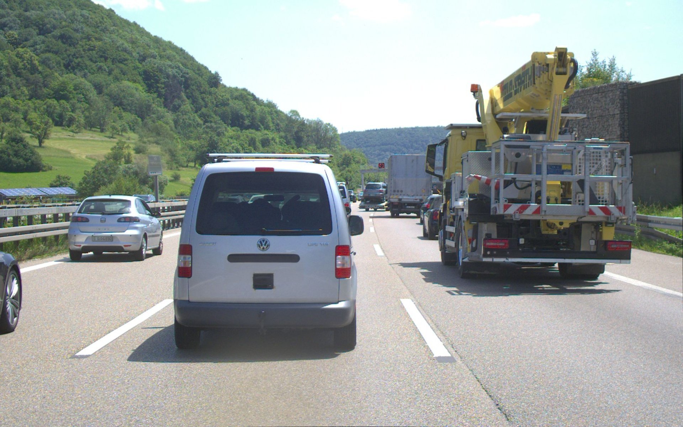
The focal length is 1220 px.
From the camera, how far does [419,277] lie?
21.8 metres

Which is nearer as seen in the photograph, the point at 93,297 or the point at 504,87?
the point at 93,297

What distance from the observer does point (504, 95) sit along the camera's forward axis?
975 inches

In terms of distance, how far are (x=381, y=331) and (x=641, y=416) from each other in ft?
17.6

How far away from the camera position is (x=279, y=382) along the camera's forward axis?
9783 millimetres

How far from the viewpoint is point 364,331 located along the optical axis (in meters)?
13.4

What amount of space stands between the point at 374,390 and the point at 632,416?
2.00 metres

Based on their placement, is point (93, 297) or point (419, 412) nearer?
point (419, 412)

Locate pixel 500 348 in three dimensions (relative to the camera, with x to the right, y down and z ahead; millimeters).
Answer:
(1576, 1356, 11916)

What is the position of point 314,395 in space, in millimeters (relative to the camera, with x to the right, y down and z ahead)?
(-189, 1388, 9169)

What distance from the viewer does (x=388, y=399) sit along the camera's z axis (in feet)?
29.8

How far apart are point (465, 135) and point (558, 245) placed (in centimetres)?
535

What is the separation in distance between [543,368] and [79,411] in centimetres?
418

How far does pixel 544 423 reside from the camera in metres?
8.11

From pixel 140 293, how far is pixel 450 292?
4.71 m

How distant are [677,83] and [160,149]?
21814mm

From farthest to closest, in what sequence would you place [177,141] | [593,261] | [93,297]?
1. [177,141]
2. [593,261]
3. [93,297]

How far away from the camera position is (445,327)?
1379 centimetres

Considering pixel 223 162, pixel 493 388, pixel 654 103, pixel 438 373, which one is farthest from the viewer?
pixel 654 103

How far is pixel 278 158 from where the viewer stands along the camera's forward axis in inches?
464

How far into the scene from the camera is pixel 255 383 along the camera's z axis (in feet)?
32.2

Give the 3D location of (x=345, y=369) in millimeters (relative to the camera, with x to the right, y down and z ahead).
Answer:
(54, 1372, 10521)
